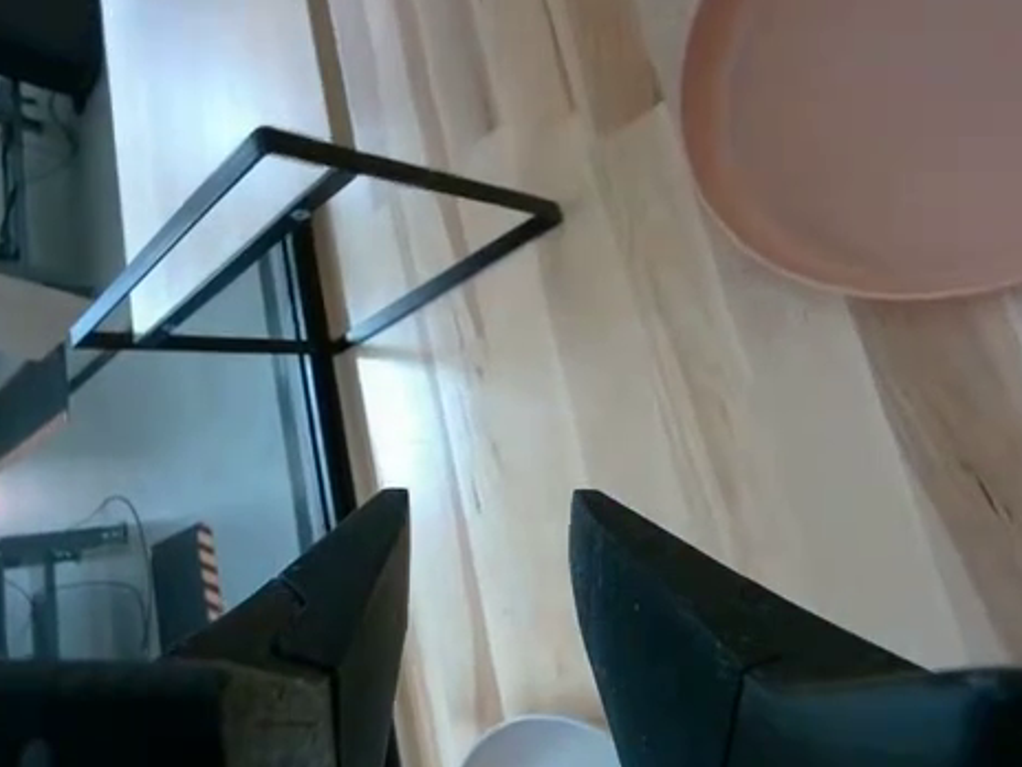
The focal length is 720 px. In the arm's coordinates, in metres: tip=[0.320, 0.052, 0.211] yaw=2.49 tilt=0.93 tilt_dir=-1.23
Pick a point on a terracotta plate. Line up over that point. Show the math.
Terracotta plate: at (910, 124)
Going straight down, the gripper lands at: (917, 492)
Offset right in the picture ~ 0.008 m
Offset up in the picture ~ 0.134 m
Picture right, in the arm's axes = (cos(yaw), sin(yaw)) = (cos(2.49), sin(2.49)) = (-0.795, 0.606)
Picture up, in the arm's axes = (-sin(yaw), cos(yaw)) = (-0.606, -0.795)
Move = offset right * picture right + offset up * picture up = 0.008 * (-0.795, 0.606) + 0.134 * (-0.606, -0.795) = (-0.088, -0.102) m
Target = tip + move = (0.320, 0.052) + (-0.088, -0.102) = (0.232, -0.050) m
Distance to move = sqrt((-0.088)**2 + (-0.102)**2) = 0.135 m
Already lined up (within 0.02 m)? 0.135 >= 0.02, so no
